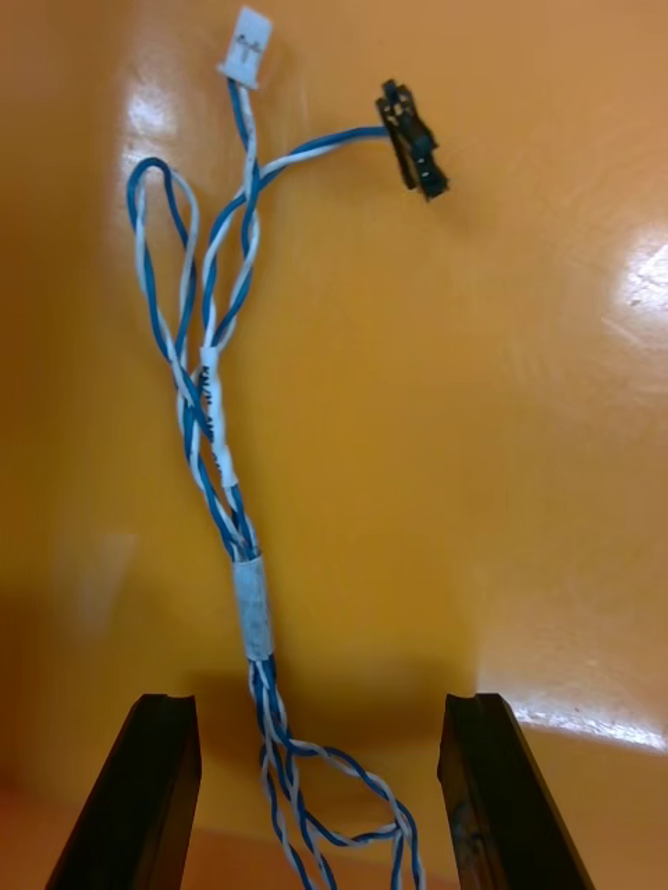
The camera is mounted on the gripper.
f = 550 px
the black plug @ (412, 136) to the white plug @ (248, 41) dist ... 3 cm
